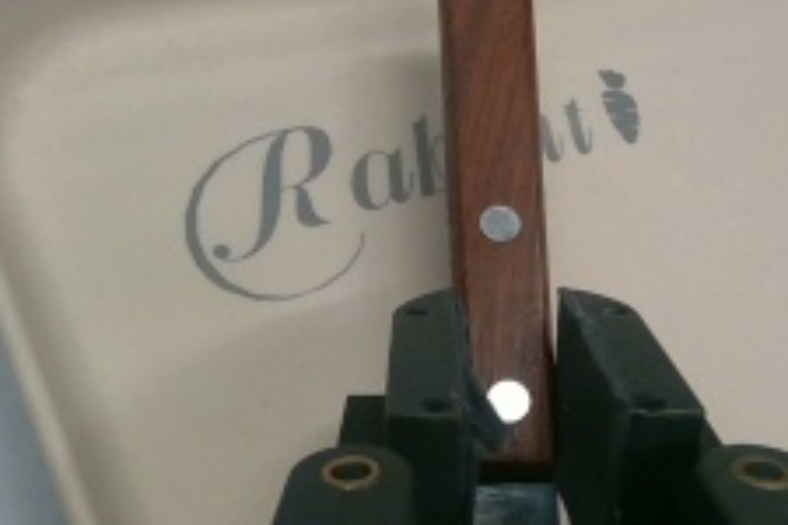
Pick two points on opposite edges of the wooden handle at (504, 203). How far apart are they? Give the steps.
Physical size: about 1.3 cm
Edges: (449, 207), (540, 202)
Apparent size = sqrt((540 - 449)^2 + (207 - 202)^2) = 91 px
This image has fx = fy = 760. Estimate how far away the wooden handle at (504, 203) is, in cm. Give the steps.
Depth = focal length * physical size / apparent size = 760 * 1.3 / 91 = 10.9 cm
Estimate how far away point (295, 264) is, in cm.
12.4
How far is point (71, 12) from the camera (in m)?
0.13
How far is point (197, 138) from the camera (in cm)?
12.9
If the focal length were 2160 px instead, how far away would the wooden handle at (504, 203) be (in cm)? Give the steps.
Depth = focal length * physical size / apparent size = 2160 * 1.3 / 91 = 30.9 cm
